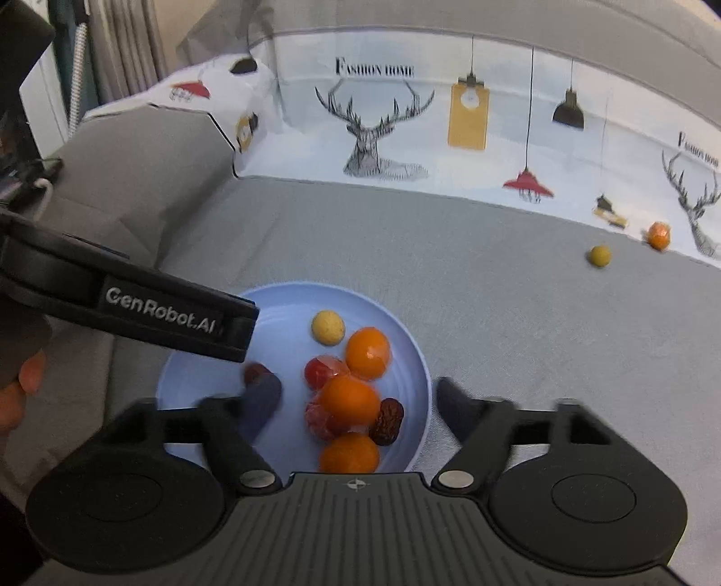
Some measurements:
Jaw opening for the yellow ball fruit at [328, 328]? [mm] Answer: 29
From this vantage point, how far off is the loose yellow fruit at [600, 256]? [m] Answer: 0.316
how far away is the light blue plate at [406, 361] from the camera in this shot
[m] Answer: 0.244
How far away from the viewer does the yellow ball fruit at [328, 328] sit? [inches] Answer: 10.4
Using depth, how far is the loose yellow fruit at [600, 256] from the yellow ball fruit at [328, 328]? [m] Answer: 0.317
